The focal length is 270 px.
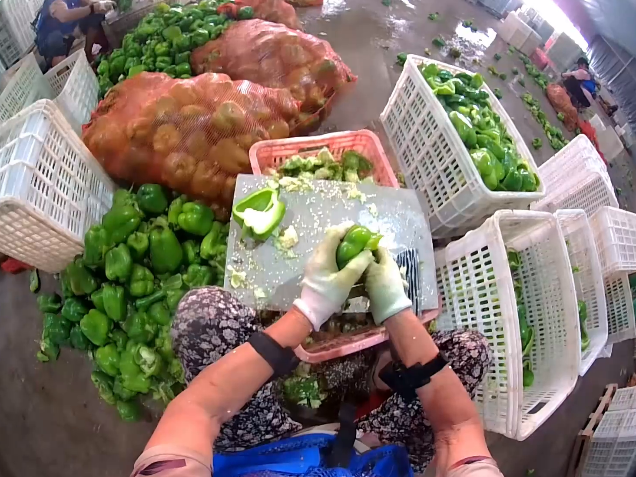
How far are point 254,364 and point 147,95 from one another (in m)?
0.818

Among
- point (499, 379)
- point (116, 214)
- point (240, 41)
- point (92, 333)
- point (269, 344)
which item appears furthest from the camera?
point (240, 41)

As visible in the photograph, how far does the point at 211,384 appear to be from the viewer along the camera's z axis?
0.882ft

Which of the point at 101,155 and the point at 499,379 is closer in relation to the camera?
the point at 499,379

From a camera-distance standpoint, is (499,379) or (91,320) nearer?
(499,379)

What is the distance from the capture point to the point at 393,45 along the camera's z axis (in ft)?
4.353

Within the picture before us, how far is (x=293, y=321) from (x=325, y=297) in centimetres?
5.2

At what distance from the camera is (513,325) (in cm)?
39.2

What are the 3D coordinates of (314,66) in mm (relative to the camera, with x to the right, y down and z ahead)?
(-4, -599, 790)

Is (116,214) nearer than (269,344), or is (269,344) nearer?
(269,344)

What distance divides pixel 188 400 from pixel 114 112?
33.84 inches

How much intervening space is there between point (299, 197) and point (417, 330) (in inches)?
14.69

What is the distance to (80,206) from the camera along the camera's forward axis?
488 millimetres

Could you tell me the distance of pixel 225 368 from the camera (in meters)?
0.284

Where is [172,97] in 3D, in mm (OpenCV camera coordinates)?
(-395, -390, 581)

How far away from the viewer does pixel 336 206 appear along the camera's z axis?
1.945ft

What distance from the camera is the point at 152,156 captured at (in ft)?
2.002

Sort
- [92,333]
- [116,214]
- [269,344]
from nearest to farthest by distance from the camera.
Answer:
1. [269,344]
2. [92,333]
3. [116,214]

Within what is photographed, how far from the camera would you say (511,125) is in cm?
64.4

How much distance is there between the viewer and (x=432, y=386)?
29.9cm

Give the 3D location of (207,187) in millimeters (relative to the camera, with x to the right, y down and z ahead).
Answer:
(-297, -139, 669)

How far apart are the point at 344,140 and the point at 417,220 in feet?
0.947

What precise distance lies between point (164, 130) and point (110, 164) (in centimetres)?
21.3
